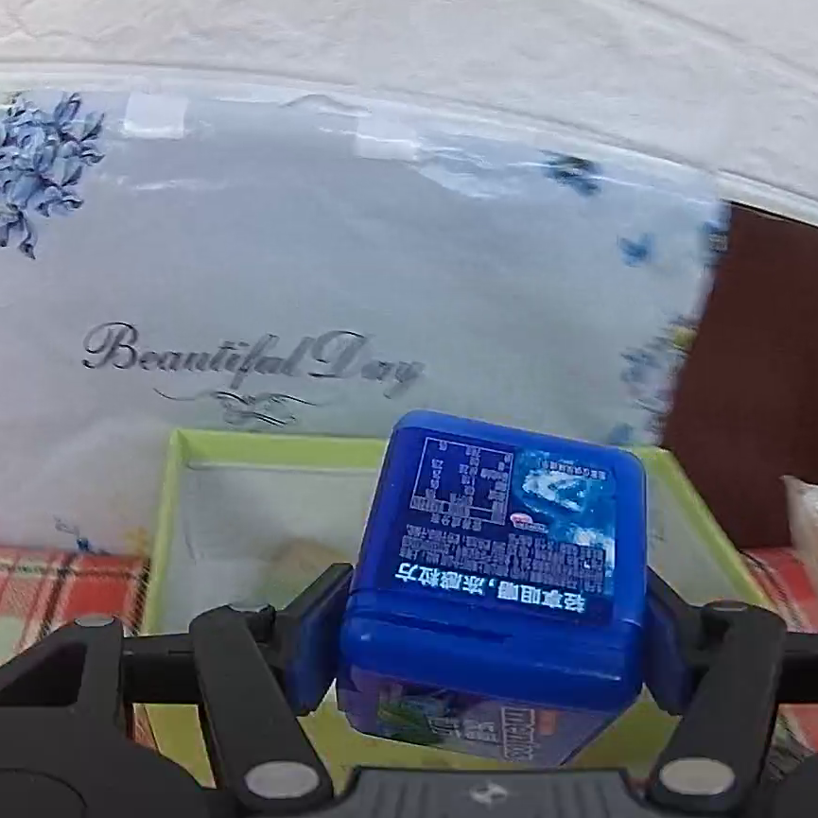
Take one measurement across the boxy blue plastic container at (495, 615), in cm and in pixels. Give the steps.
Actual span ≈ 4.9 cm
Opposite edges: (357, 564), (643, 621)
Apparent span = √((643 − 357)² + (621 − 564)²) = 292 px
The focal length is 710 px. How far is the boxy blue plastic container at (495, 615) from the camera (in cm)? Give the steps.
Depth = focal length × actual span ÷ apparent span = 710 × 4.9 ÷ 292 = 11.9 cm
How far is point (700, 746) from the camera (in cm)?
6.5
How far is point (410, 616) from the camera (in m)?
0.112
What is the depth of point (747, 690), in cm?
7.5
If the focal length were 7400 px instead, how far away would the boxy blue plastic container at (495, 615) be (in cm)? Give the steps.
Depth = focal length × actual span ÷ apparent span = 7400 × 4.9 ÷ 292 = 124.2 cm
